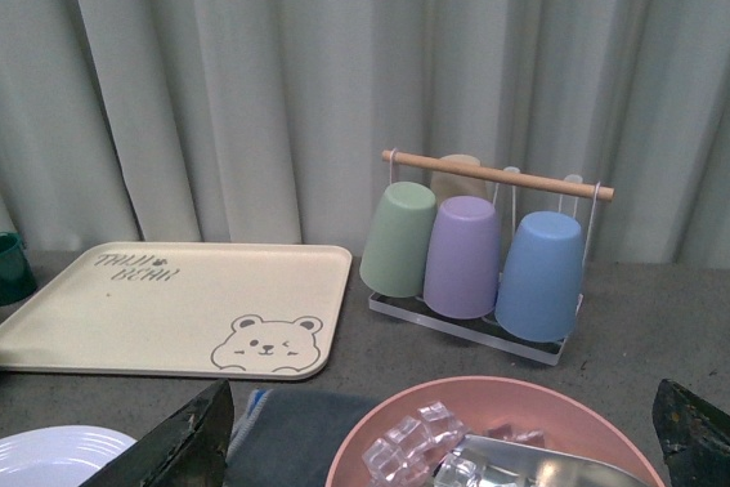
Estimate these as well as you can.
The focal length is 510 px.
The left/right displacement of the plate at pixel column 31, row 469 relative to the tool tip is 29.5 centimeters left.
The up/down offset of the plate at pixel column 31, row 469 from the tool axis, in the tool frame, is 26.6 centimeters down.
Only counting the approach direction, the plate at pixel column 31, row 469 is forward of the fingertip plane by 19.6 centimeters.
